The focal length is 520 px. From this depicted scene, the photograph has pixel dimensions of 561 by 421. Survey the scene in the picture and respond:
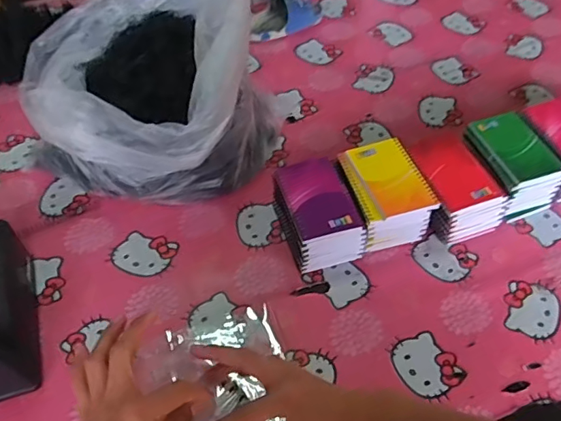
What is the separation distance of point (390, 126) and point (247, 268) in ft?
1.25

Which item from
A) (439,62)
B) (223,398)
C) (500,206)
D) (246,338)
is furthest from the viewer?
(439,62)

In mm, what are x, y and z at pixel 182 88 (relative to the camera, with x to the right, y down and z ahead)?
(-133, -163, 718)

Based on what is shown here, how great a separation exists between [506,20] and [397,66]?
300mm

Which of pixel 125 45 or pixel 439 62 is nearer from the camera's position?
pixel 125 45

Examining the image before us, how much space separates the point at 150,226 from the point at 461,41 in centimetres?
74.0

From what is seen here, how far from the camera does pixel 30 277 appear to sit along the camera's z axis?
2.307 feet

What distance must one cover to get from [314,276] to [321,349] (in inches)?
4.25

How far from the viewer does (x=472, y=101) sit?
3.142ft

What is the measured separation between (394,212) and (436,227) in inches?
4.11

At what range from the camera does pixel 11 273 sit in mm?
643

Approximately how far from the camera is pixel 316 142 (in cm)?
87.8

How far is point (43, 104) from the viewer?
0.72m

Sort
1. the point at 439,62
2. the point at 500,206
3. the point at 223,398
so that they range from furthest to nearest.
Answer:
the point at 439,62 → the point at 500,206 → the point at 223,398

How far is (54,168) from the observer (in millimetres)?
800

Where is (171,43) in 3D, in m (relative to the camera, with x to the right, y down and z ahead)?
(-0.153, -0.233, 0.754)

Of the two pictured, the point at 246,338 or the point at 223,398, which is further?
the point at 246,338

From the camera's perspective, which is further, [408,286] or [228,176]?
[228,176]

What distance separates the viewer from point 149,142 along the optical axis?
2.216 feet

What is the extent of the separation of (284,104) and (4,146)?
1.561ft

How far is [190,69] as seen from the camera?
0.73 meters

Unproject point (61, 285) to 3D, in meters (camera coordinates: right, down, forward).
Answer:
(-0.298, 0.102, 0.699)

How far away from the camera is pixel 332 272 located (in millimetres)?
712
